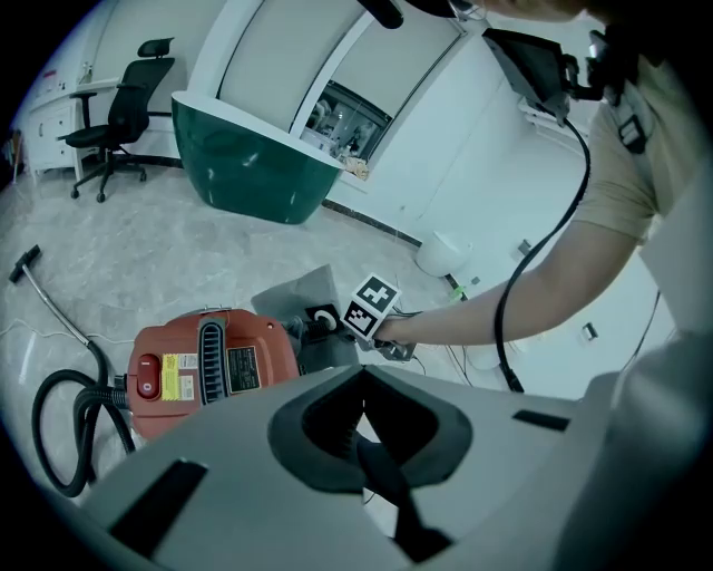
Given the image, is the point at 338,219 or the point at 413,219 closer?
the point at 338,219

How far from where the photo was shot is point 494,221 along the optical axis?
1.755 m

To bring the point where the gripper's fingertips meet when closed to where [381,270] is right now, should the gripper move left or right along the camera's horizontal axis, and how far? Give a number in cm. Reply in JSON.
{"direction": "right", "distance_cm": 17.7}

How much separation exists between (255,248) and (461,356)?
1.712 metres

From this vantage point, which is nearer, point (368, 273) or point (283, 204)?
point (283, 204)

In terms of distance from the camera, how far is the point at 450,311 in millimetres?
254

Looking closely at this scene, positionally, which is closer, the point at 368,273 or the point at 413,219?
the point at 368,273

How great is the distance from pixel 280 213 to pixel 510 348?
1.926 m

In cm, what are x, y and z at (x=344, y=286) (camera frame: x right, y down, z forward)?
(-9.7, 0.9, 106.8)

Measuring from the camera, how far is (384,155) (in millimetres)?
1438

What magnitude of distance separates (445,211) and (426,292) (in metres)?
1.295

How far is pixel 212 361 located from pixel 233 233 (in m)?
0.981

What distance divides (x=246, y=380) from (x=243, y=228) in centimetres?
104.8

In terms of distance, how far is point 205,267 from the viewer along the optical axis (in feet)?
2.069

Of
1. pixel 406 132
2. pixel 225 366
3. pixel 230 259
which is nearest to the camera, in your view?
pixel 225 366

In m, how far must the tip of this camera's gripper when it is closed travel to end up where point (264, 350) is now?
0.183

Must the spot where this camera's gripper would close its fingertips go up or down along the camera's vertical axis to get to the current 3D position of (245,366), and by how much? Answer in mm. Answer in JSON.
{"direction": "down", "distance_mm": 56}

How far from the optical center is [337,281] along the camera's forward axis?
105.4 cm

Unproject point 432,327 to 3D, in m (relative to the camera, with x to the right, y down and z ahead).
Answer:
(0.117, 0.069, 0.257)

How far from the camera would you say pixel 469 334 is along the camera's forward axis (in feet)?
0.760

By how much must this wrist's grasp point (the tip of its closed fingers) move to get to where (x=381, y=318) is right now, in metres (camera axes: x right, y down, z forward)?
(0.024, -0.003, 0.136)

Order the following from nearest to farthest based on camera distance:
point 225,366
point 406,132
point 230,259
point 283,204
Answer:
1. point 225,366
2. point 230,259
3. point 283,204
4. point 406,132

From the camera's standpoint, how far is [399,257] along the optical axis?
1837 millimetres

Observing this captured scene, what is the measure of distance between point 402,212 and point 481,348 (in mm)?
1730

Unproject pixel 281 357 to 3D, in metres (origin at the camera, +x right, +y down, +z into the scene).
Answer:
(-0.114, 0.106, 0.221)

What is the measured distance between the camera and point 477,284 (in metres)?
1.891

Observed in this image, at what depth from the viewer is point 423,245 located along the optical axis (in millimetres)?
1903
